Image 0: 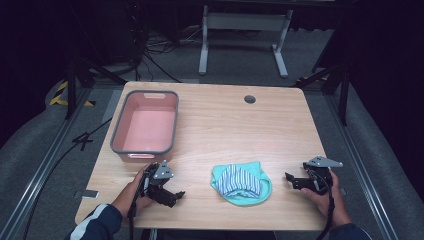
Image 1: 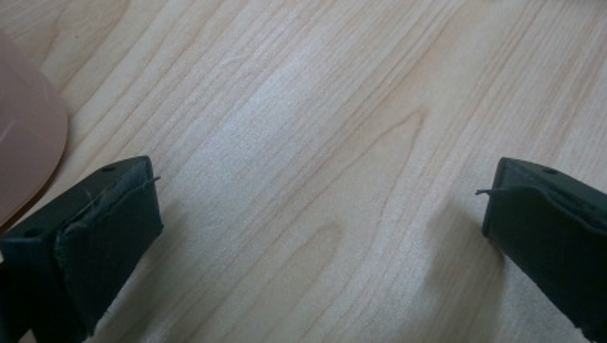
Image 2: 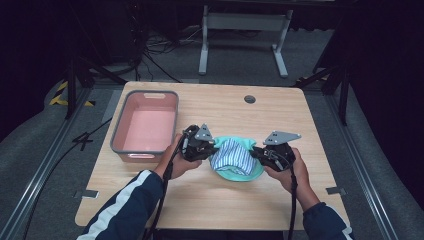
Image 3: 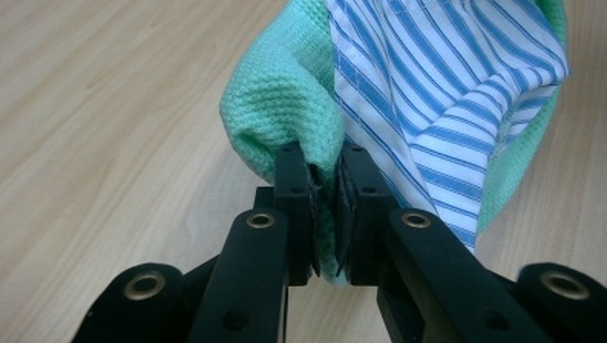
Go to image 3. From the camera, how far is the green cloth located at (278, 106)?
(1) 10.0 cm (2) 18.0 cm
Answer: (1) 10.0 cm
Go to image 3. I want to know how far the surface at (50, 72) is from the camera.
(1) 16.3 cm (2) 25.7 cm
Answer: (2) 25.7 cm
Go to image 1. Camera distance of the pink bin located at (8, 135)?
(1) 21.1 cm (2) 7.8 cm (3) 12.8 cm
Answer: (2) 7.8 cm
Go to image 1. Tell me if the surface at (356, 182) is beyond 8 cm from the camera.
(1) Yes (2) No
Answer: (1) Yes
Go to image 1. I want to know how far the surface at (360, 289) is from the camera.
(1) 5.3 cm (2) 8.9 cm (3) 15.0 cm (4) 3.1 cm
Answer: (2) 8.9 cm
